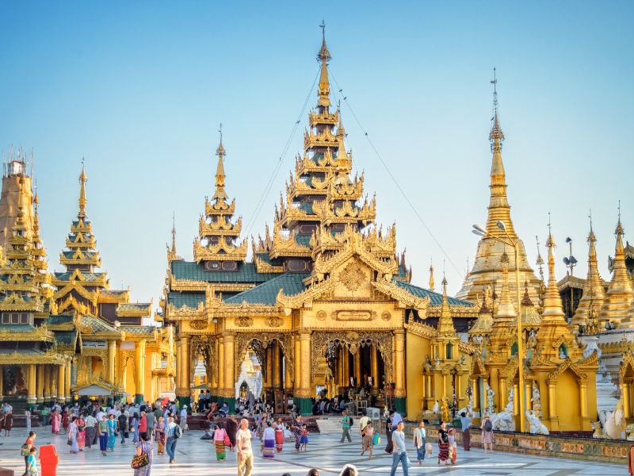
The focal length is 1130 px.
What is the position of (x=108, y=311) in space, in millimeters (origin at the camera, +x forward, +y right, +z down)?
(74265, -13675, 4800)

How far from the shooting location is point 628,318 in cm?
4213

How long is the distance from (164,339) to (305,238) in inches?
898

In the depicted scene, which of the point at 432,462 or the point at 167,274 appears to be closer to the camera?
the point at 432,462

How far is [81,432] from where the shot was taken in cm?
3419

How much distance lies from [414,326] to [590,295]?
11.9 m

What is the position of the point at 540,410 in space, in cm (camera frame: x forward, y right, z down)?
(3262, 643, 495)

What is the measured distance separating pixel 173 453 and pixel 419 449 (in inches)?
250

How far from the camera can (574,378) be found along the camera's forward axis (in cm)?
3278

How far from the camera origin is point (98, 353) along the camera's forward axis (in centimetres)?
6583

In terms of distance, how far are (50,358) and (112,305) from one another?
62.3 ft

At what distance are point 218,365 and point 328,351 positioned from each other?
10.5 meters

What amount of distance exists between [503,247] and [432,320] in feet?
49.1

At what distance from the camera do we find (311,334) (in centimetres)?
4597

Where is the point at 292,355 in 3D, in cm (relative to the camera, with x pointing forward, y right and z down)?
(4659, -103, 480)

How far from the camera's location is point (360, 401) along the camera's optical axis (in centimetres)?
4904

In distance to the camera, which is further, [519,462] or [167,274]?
[167,274]

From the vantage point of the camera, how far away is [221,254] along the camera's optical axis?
53.8 metres

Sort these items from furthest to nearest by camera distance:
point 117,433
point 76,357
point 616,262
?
1. point 76,357
2. point 616,262
3. point 117,433

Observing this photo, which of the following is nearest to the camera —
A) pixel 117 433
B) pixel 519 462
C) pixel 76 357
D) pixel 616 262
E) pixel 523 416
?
pixel 519 462

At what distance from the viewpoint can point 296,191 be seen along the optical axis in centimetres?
5584

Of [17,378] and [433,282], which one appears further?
[433,282]

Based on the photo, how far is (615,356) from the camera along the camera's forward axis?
40.5m
